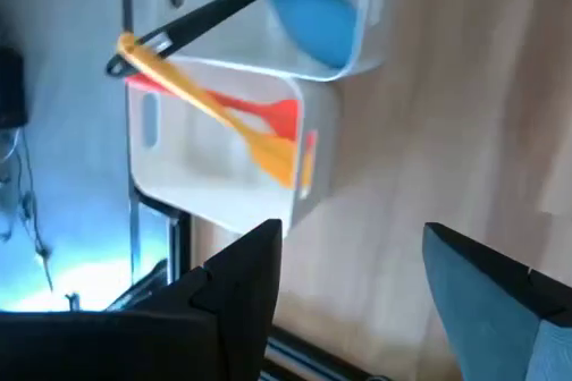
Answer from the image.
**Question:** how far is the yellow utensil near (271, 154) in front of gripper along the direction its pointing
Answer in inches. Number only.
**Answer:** 9.7

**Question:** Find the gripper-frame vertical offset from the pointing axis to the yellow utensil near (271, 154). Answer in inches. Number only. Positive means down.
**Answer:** 1.7

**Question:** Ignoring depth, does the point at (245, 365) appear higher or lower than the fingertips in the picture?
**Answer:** Lower.

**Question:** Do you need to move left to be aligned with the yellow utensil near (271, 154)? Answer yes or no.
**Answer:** Yes.

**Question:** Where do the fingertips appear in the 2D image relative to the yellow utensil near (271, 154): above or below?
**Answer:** Below.

